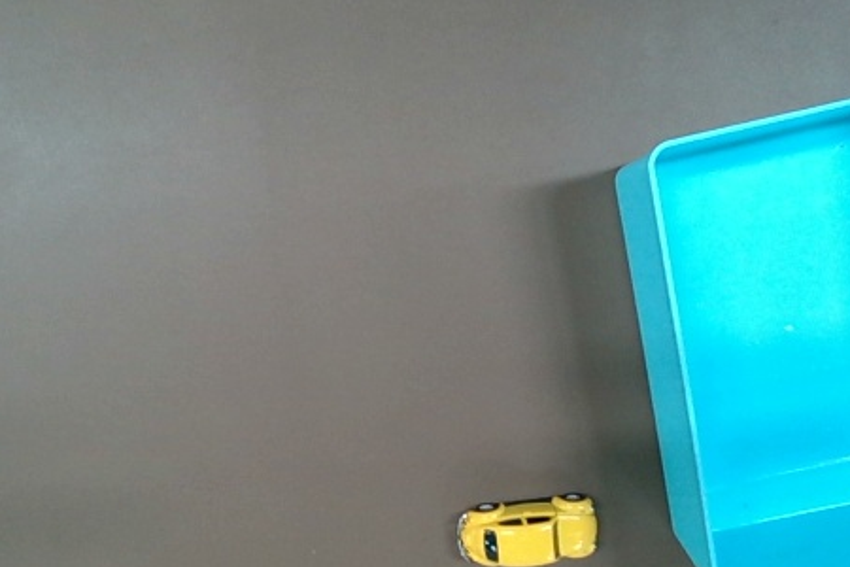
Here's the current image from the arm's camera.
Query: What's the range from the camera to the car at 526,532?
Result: It's roughly 56.0 cm from the lens.
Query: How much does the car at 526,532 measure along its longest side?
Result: close to 10.8 cm
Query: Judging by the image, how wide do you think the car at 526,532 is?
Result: The car at 526,532: about 5.0 cm.
